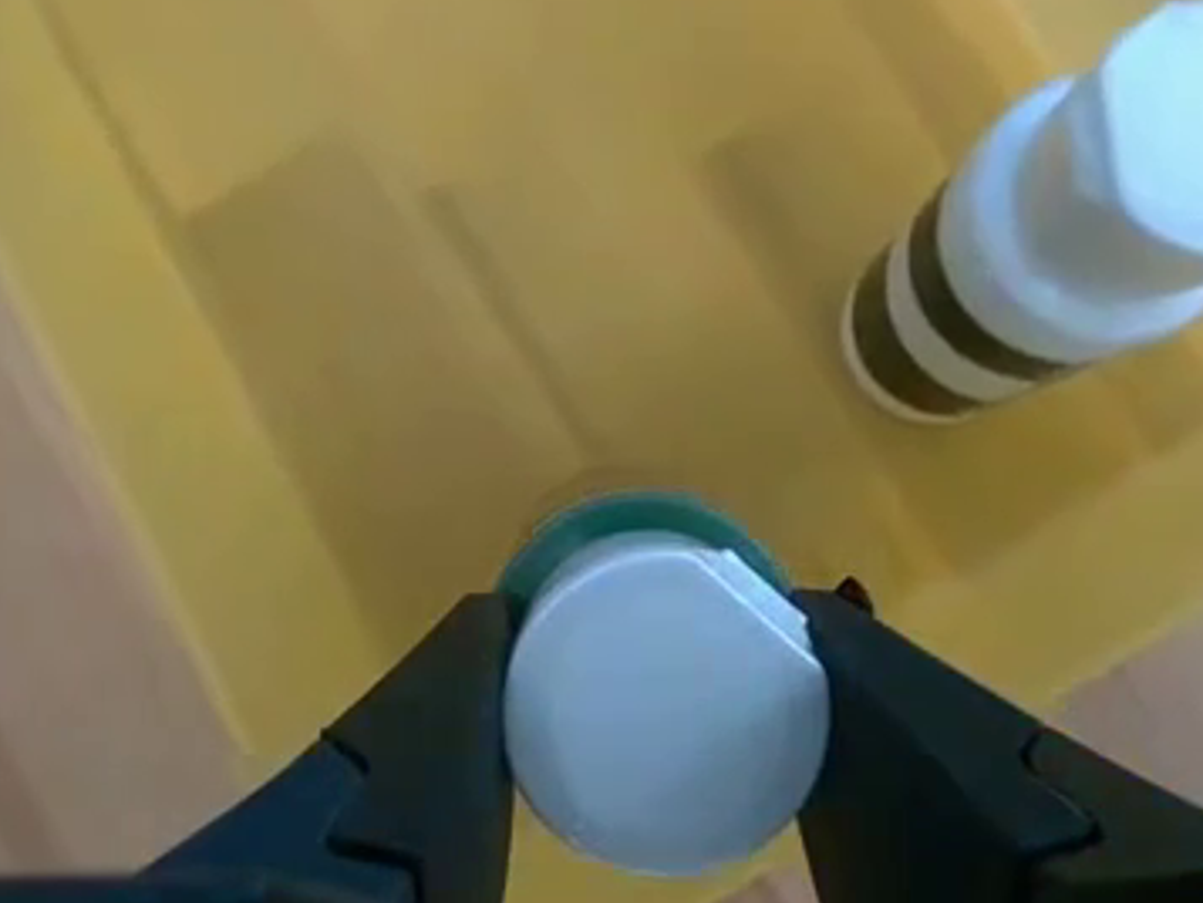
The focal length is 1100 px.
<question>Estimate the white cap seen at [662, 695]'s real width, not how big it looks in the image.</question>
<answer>1.0 inches</answer>
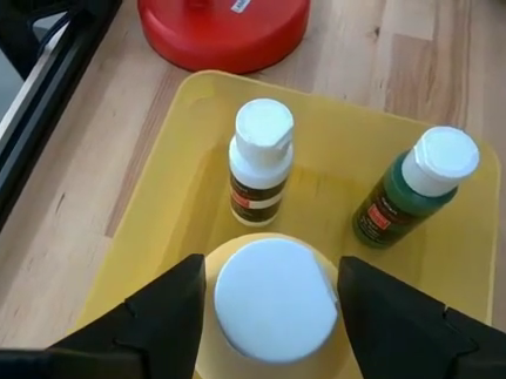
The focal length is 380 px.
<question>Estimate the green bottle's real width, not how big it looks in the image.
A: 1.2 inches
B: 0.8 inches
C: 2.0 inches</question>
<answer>A</answer>
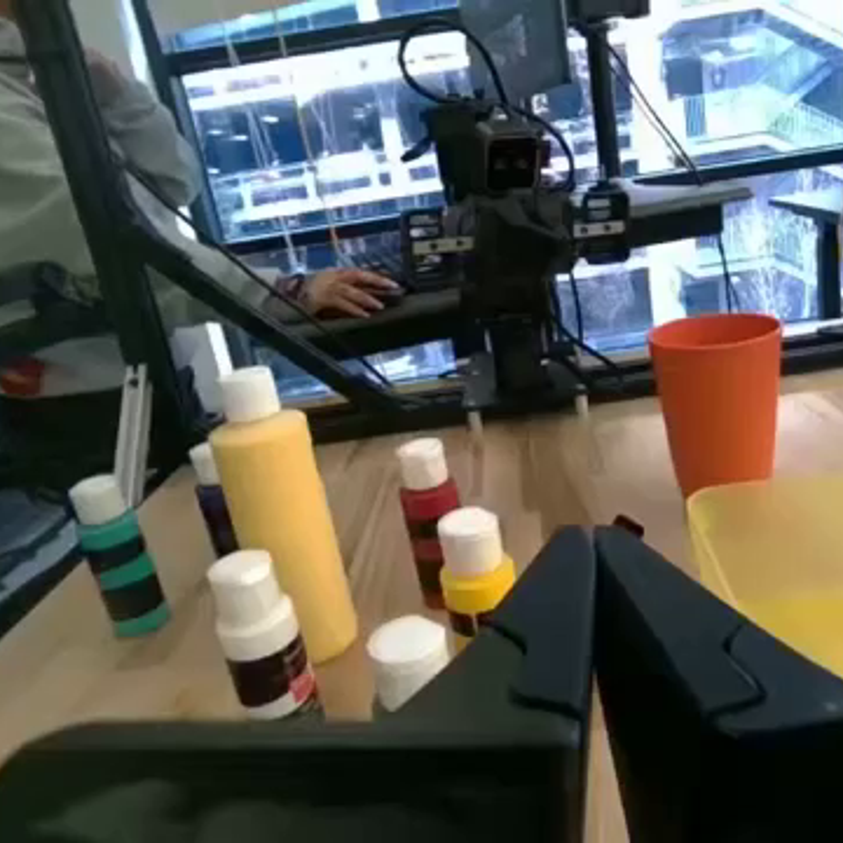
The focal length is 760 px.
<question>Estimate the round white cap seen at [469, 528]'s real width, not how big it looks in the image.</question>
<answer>1.0 inches</answer>
